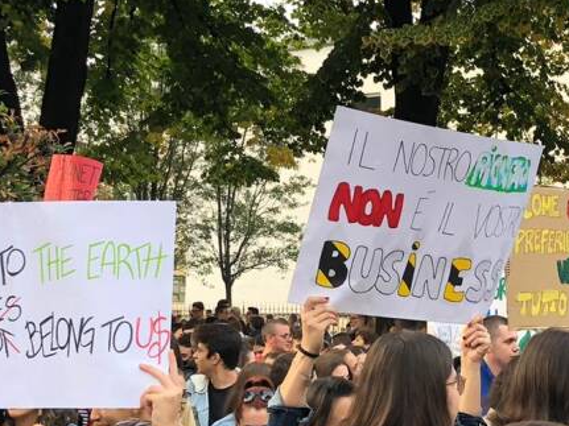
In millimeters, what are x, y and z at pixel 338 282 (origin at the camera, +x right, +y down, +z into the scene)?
(246, 319, 5651)

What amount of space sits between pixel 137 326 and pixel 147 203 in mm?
456

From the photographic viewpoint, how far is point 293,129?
1717 cm

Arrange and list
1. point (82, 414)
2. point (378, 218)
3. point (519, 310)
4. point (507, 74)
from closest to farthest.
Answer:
point (378, 218) → point (82, 414) → point (519, 310) → point (507, 74)

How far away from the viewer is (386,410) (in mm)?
3791

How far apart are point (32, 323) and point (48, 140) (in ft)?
15.6

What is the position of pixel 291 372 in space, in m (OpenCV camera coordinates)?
(0.02, 0.60, 4.65)

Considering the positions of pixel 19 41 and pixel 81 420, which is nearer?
pixel 81 420

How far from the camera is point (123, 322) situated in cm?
465

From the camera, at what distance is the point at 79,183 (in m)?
7.08

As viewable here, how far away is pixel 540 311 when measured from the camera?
924 cm

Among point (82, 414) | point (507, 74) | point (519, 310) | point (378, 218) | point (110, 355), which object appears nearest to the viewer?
point (110, 355)

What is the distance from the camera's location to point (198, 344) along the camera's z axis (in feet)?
26.6

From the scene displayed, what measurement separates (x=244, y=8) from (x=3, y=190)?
10.8 m

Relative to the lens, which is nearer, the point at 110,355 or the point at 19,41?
the point at 110,355

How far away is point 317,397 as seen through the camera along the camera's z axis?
4.71 m

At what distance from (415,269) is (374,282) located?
26cm

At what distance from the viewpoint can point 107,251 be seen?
470 centimetres

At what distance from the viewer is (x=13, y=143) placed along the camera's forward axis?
822 cm

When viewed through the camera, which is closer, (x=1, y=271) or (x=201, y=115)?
(x=1, y=271)

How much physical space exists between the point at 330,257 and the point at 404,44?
846 cm

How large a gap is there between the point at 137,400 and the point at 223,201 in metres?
34.8

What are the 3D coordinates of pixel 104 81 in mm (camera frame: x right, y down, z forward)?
(-2566, -1887, 18339)
